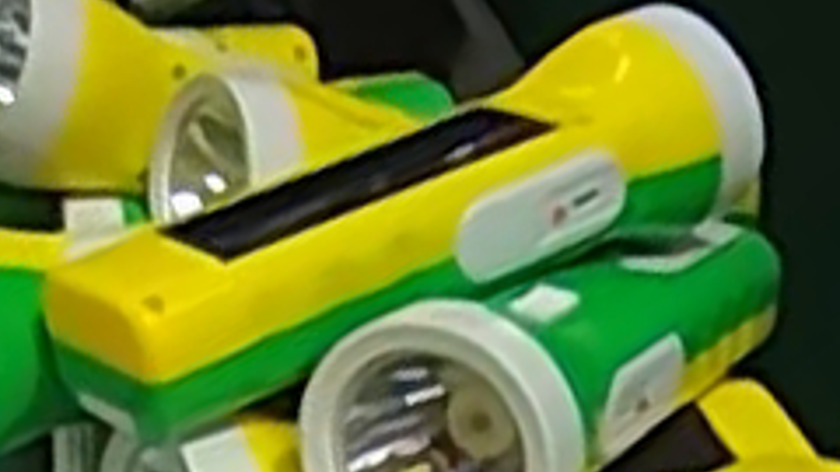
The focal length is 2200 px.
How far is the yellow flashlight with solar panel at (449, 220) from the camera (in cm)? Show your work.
Endpoints: (52, 351), (756, 81)
True span ≈ 16.2 cm
Apparent span = √((756 - 52)² + (351 - 81)²) = 754 px
Depth = focal length · true span / apparent span = 2200 · 16.2 / 754 = 47.3 cm
